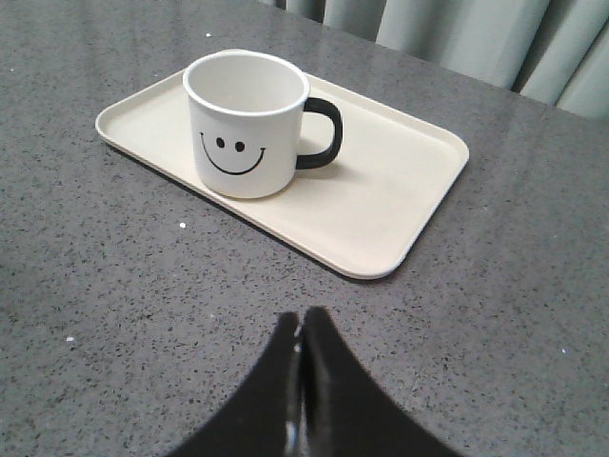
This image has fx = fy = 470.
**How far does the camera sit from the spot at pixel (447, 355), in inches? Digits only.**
12

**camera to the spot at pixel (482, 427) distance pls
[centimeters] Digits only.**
28

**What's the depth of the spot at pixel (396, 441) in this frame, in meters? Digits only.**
0.06

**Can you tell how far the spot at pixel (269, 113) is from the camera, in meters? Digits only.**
0.32

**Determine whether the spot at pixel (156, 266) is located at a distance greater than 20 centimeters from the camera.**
yes

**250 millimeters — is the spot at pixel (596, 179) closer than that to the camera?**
no

